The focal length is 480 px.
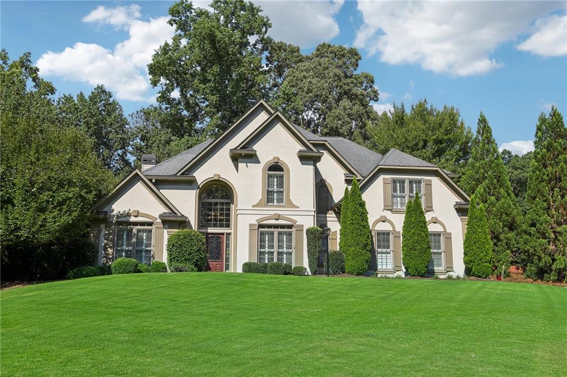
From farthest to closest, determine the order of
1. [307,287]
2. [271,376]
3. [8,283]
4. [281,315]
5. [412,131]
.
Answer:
1. [412,131]
2. [8,283]
3. [307,287]
4. [281,315]
5. [271,376]

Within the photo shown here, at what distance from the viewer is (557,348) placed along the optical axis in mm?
8773

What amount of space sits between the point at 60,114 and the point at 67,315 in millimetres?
32741

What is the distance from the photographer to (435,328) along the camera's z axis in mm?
10055

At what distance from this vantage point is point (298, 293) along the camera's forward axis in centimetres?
1435

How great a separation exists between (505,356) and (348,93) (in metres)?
41.1

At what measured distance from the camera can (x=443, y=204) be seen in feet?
78.4

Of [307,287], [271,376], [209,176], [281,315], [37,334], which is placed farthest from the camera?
[209,176]

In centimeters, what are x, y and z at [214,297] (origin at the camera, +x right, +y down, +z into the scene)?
(-195, 305, 1341)

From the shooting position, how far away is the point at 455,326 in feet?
33.7

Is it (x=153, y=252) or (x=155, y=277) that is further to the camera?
(x=153, y=252)

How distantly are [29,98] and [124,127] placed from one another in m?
10.8

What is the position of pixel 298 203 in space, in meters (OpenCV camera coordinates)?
(0.70, 0.71, 22.72)

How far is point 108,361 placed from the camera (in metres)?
7.41

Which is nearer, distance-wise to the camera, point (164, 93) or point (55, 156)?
point (55, 156)

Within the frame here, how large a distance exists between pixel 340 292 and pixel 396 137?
25002 millimetres

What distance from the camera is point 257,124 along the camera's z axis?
983 inches

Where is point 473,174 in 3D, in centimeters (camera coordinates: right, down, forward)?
(1091, -83, 2750)

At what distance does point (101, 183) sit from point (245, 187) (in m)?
6.79

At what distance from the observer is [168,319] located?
10562mm

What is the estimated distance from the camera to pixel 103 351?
795cm

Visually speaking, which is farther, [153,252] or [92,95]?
[92,95]

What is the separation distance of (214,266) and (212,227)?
6.39 feet
